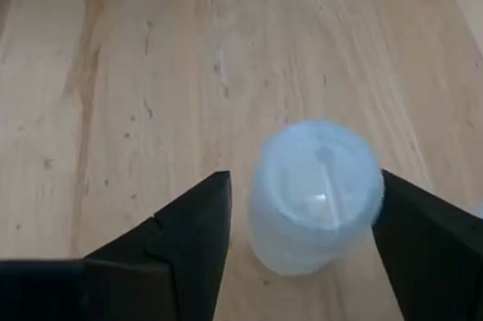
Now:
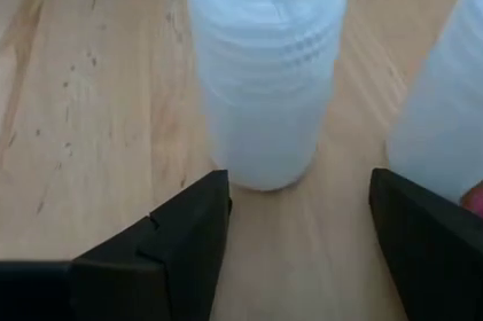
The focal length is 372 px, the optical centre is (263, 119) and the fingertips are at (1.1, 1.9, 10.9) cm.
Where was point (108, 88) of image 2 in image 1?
[164, 142]
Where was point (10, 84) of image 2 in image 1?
[79, 131]
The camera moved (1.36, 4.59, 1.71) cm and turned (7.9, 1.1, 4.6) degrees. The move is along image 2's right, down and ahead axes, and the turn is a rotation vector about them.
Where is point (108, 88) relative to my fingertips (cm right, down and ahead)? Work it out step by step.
Same point in image 1: (164, 142)
Lens distortion: small
Without the rotation = (164, 142) rotated by (-7.9, -1.1, -4.6) degrees = (159, 203)
Parallax in y = 203 − 88 = 115 px
Pixels from centre = 203 − 119 = 84 px
Depth = (focal length × move down − pixels from centre × move ahead) / parallax = (372 × 4.59 − 84 × 1.71) / 115 = (1707.48 − 143.64) / 115 = 1563.84 / 115 = 13.6 cm
Right of the camera = (x − centre x) × depth / focal length = (108 − 263) × 13.6 / 372 = -5.7 cm
Down from the camera = (y − centre y) × depth / focal length = (88 − 119) × 13.6 / 372 = -1.1 cm
Offset = (right, down, depth) − fingertips = (-5.7, -1.1, 13.6) − (1.1, 1.9, 10.9) = (-6.8, -3.0, 2.7) cm
Between the fingers? no
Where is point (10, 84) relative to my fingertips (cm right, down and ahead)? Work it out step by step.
Same point in image 1: (79, 131)
Lens distortion: small
Without the rotation = (79, 131) rotated by (-7.9, -1.1, -4.6) degrees = (70, 199)
Parallax in y = 199 − 84 = 115 px
Pixels from centre = 199 − 119 = 80 px
Depth = (focal length × move down − pixels from centre × move ahead) / parallax = (372 × 4.59 − 80 × 1.71) / 115 = (1707.48 − 136.8) / 115 = 1570.68 / 115 = 13.7 cm
Right of the camera = (x − centre x) × depth / focal length = (10 − 263) × 13.7 / 372 = -9.3 cm
Down from the camera = (y − centre y) × depth / focal length = (84 − 119) × 13.7 / 372 = -1.3 cm
Offset = (right, down, depth) − fingertips = (-9.3, -1.3, 13.7) − (1.1, 1.9, 10.9) = (-10.4, -3.2, 2.8) cm
Between the fingers? no
